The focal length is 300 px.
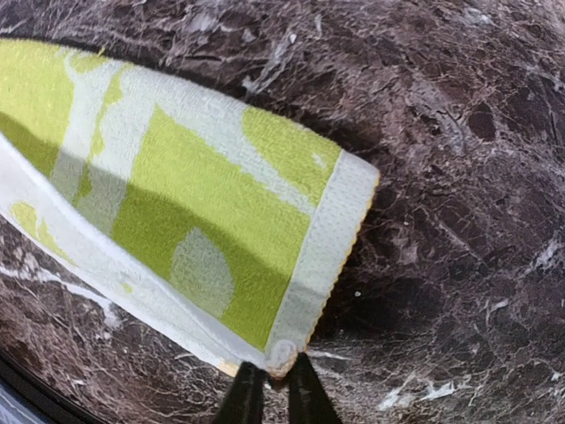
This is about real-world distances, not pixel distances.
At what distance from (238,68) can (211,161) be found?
0.044 metres

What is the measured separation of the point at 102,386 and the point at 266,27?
0.705 ft

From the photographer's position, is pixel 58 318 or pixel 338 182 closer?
pixel 338 182

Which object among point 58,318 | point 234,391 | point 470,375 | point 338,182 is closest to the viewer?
point 234,391

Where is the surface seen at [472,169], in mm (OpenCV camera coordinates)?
(86, -19, 112)

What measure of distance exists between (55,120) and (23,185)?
1.75 inches

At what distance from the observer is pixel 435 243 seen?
11.7cm

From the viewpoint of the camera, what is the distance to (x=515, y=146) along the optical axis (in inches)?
4.24

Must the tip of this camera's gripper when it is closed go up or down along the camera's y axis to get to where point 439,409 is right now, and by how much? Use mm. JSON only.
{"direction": "down", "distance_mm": 56}

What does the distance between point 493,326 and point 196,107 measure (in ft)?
0.557

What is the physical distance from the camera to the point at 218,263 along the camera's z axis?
118mm

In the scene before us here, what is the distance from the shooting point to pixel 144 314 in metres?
0.132

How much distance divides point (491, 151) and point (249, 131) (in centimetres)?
10.6

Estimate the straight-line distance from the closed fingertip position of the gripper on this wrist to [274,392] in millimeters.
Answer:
53

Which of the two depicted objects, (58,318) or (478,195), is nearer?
(478,195)

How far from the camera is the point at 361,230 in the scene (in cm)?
12.0

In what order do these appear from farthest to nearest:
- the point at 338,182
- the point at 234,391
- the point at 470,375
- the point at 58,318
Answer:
the point at 58,318
the point at 470,375
the point at 338,182
the point at 234,391

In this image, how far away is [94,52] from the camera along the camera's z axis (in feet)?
0.401

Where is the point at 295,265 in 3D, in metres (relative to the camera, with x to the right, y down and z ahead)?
(0.008, 0.019, 0.107)

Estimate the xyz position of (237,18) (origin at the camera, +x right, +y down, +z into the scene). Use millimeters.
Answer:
(-16, -86, 114)

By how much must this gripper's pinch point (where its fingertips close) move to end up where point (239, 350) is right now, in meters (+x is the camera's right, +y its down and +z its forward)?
(-0.016, 0.008, 0.029)

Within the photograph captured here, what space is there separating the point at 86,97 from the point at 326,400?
147 mm

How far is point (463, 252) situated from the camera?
0.380ft

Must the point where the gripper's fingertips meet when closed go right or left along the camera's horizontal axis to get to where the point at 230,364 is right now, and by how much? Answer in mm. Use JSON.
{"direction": "left", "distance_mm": 20}

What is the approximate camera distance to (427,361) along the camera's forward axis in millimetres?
123

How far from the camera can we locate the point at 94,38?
0.121 metres

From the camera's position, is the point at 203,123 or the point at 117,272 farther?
the point at 117,272
